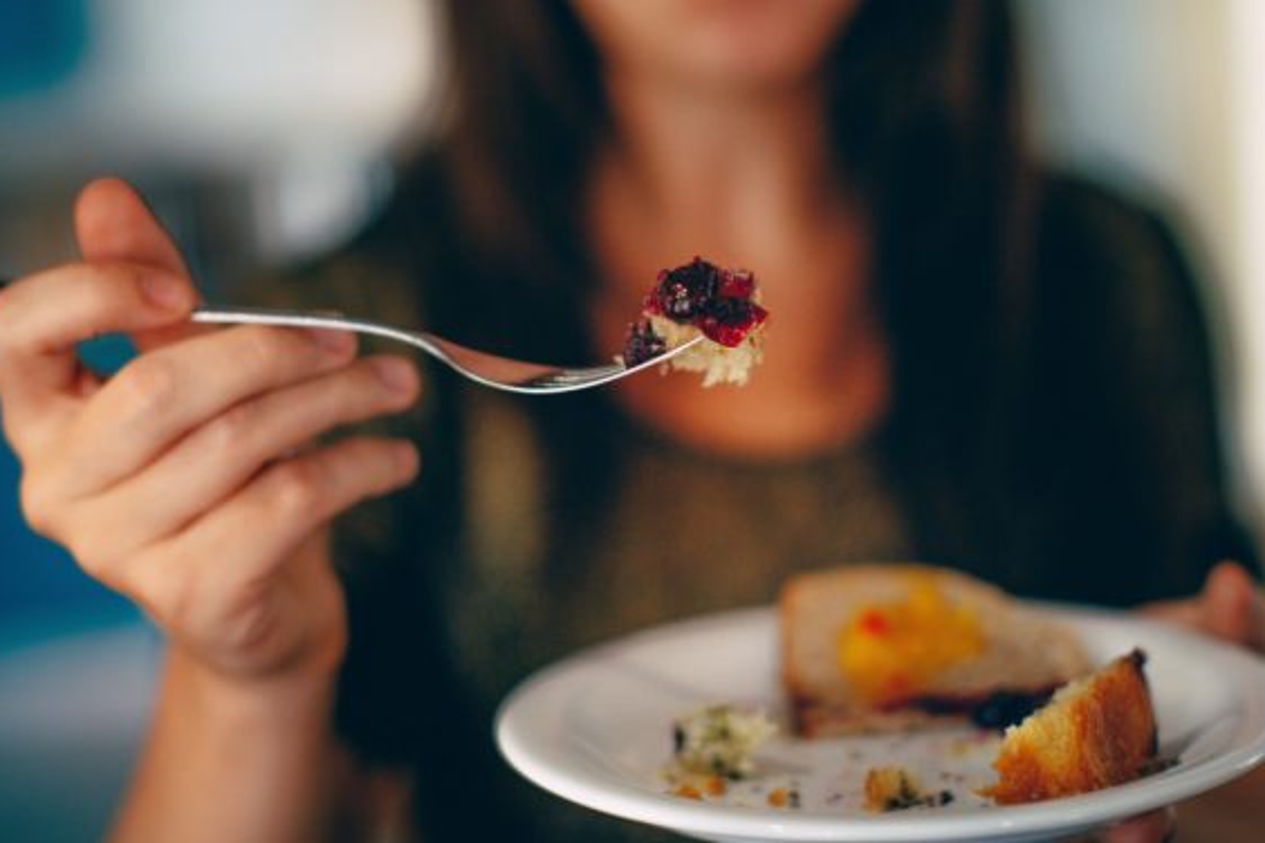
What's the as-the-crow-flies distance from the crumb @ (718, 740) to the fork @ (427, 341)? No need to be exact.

About 12 cm

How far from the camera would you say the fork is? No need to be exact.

About 48 cm

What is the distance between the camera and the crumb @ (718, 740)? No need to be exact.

About 50 cm

